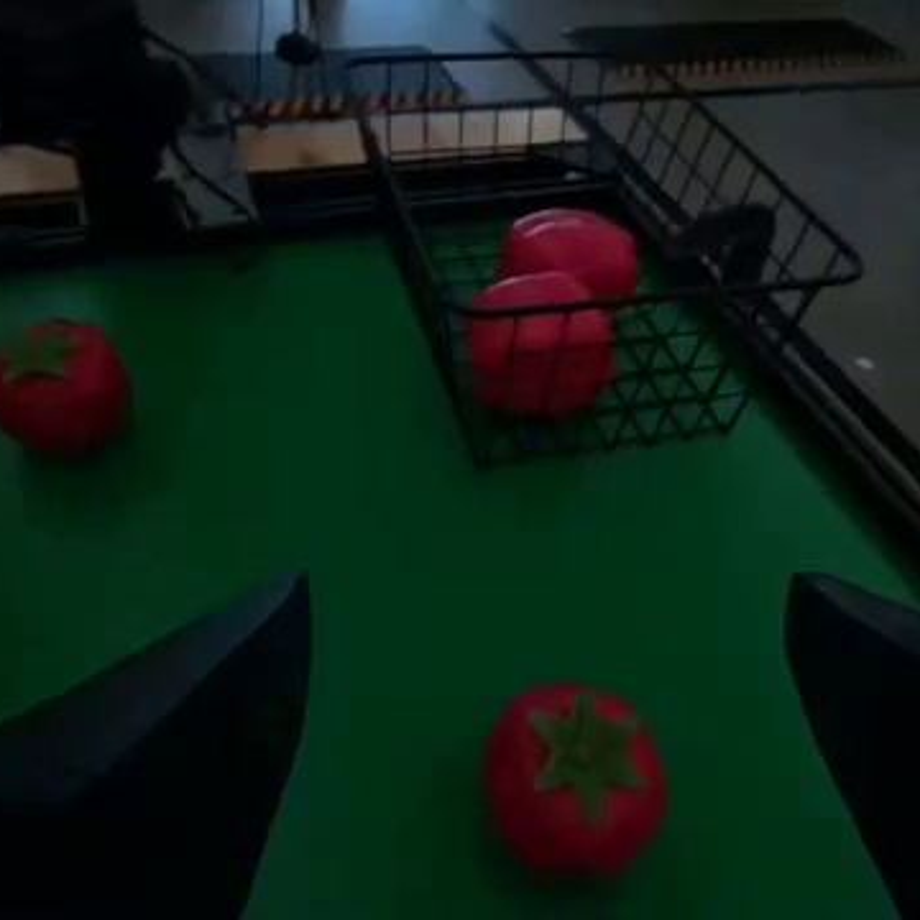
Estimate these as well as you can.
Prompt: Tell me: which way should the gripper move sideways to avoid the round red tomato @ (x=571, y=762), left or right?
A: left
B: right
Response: A

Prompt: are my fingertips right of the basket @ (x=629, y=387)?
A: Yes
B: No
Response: B

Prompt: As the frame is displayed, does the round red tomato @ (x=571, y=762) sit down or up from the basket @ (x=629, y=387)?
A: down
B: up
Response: A

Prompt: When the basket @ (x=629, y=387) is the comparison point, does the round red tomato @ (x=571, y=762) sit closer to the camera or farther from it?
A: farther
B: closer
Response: B

